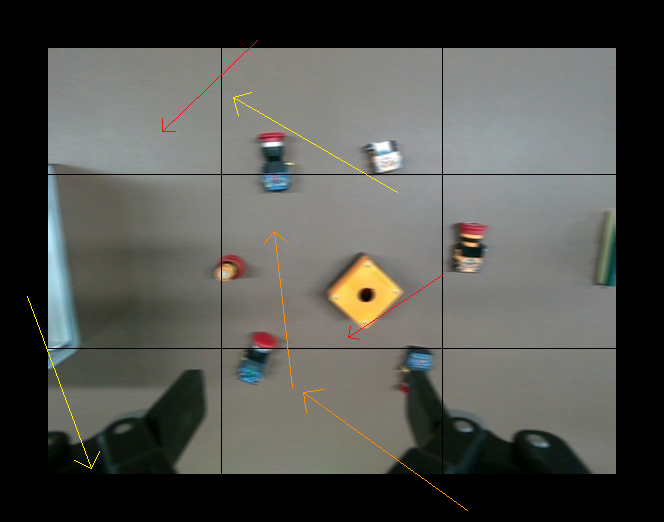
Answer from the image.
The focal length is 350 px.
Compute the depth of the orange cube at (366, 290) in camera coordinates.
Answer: About 50.1 centimeters
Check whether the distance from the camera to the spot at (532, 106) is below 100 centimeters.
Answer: Yes
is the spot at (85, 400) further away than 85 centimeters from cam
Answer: No
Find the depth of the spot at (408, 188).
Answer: About 52.1 centimeters
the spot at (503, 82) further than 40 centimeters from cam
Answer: Yes
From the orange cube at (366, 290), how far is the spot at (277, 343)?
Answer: About 17.9 centimeters
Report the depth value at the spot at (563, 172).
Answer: About 52.9 centimeters
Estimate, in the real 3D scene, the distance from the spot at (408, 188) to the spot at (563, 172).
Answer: About 24.4 centimeters
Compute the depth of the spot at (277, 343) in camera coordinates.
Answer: About 56.4 centimeters
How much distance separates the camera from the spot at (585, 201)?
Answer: About 54.1 centimeters
